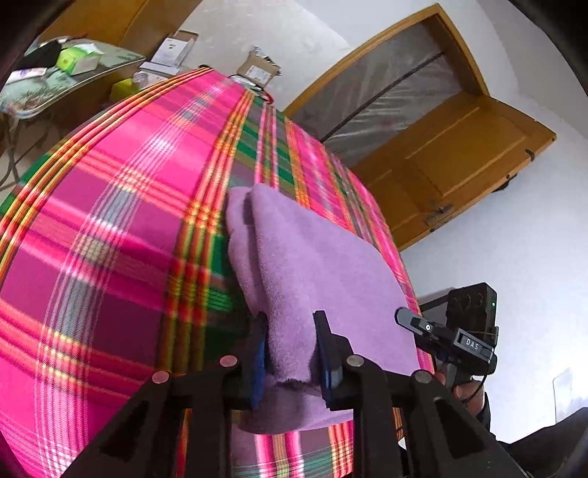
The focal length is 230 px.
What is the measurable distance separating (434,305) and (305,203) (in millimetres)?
1024

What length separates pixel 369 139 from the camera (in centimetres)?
166.8

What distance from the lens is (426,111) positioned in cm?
139.0

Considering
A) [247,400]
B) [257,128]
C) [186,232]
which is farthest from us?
[257,128]

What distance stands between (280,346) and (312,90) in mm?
1512

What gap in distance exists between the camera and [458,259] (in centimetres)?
103.9

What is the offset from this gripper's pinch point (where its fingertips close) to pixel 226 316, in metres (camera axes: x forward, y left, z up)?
(0.023, 0.047, -0.007)

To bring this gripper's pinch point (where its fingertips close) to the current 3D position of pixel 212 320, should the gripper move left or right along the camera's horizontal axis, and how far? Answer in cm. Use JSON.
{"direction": "left", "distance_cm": 5.4}

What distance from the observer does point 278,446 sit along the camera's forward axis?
120mm

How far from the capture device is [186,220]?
0.555 feet

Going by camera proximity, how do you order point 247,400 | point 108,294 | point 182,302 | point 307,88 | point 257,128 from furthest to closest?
1. point 307,88
2. point 257,128
3. point 182,302
4. point 108,294
5. point 247,400

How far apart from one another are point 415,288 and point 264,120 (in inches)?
47.90

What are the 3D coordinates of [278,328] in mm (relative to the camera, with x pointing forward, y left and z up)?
(99, 6, -32)

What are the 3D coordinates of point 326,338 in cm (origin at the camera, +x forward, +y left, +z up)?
(9.5, -1.5, -3.6)

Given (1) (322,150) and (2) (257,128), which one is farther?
(1) (322,150)

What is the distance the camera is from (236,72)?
35.98 inches

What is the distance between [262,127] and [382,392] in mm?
473

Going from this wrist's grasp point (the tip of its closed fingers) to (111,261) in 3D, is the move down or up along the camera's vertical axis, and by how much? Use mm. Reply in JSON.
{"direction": "up", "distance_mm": 32}

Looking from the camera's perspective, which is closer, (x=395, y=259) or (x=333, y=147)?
(x=395, y=259)

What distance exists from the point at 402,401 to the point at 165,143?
276mm

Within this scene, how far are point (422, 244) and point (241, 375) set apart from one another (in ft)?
4.838

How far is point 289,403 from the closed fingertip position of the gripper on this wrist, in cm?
5.1

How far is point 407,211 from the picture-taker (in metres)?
1.189

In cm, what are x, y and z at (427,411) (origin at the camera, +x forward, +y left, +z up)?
(4.8, -4.2, -4.7)

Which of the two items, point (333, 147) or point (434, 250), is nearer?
point (434, 250)

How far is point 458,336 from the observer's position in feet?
0.559

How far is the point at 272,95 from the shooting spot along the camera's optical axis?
115.1cm
